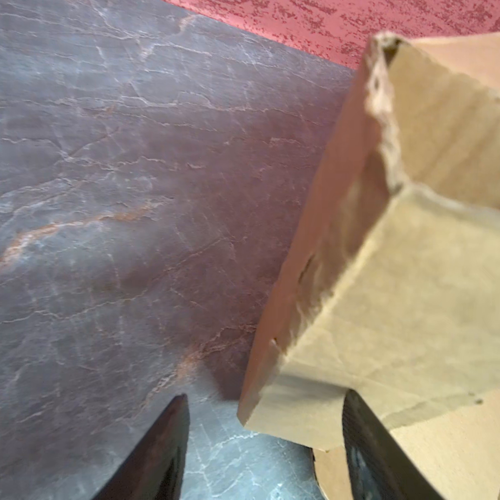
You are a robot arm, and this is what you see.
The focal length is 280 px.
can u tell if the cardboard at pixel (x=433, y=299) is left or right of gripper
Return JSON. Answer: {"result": "right"}
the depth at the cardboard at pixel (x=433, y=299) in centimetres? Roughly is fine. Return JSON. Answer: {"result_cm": 6}
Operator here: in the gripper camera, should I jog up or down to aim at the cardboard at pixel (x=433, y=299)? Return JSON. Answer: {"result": "up"}
